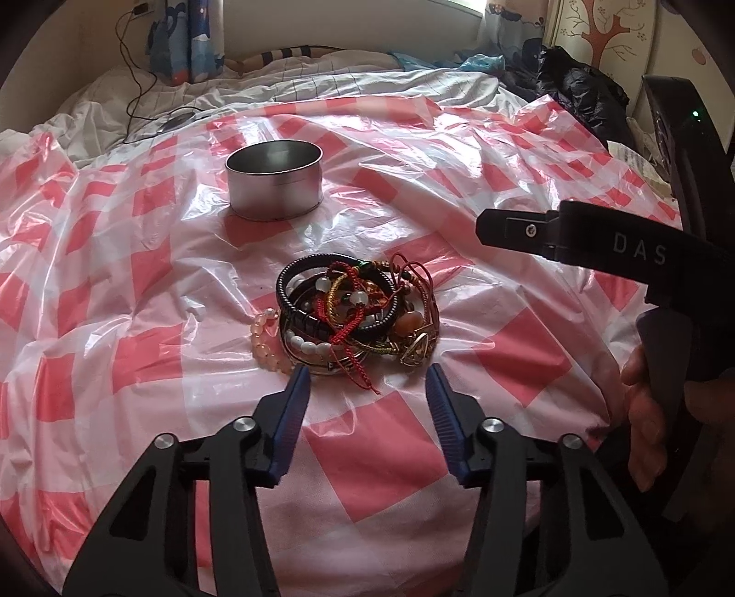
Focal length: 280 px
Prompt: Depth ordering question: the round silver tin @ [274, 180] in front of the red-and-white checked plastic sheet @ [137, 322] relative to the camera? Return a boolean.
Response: False

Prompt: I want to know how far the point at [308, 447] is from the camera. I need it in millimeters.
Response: 120 millimeters

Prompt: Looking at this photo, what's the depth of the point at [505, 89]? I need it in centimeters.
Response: 76.1 centimeters

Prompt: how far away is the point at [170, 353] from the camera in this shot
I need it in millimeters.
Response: 148 millimeters

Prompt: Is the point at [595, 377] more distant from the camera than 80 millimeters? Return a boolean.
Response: True

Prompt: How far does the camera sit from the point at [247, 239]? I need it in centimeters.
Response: 22.4 centimeters

